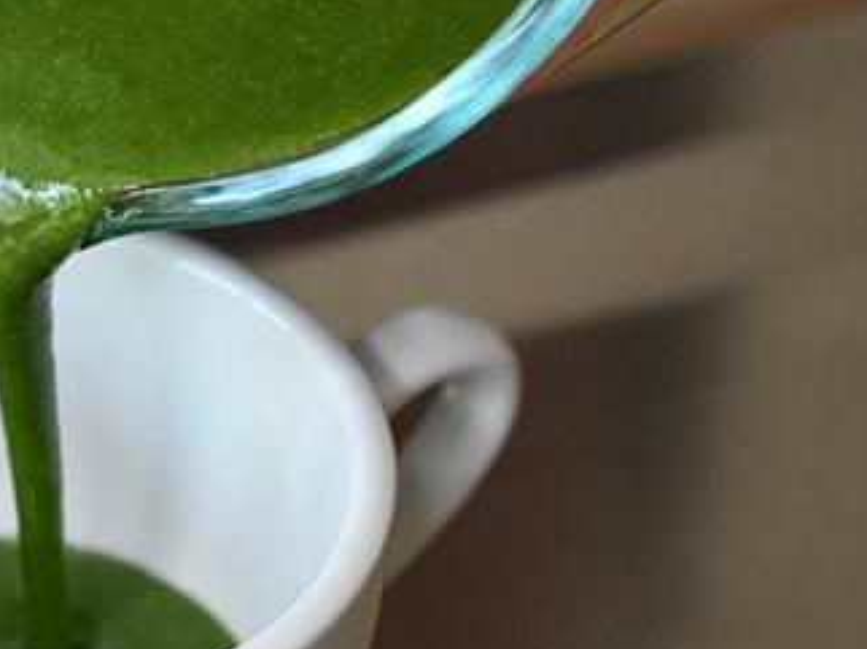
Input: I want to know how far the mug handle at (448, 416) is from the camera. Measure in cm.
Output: ~43.3 centimeters
